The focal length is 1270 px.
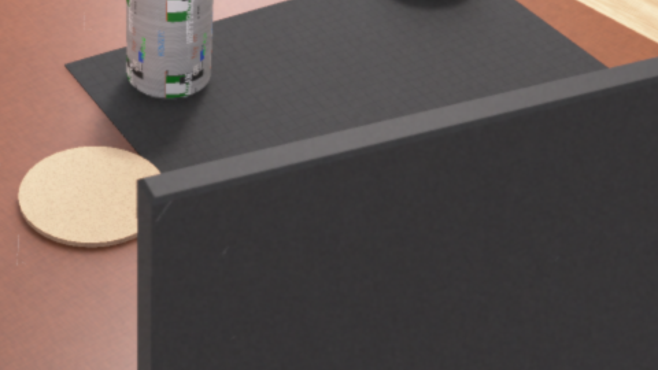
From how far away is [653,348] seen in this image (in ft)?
1.147

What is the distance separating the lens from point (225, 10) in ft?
3.365

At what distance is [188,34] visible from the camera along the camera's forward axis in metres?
0.886

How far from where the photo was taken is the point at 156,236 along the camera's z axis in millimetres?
236

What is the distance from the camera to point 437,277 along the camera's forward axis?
0.935 feet

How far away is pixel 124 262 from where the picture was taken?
79.1 centimetres
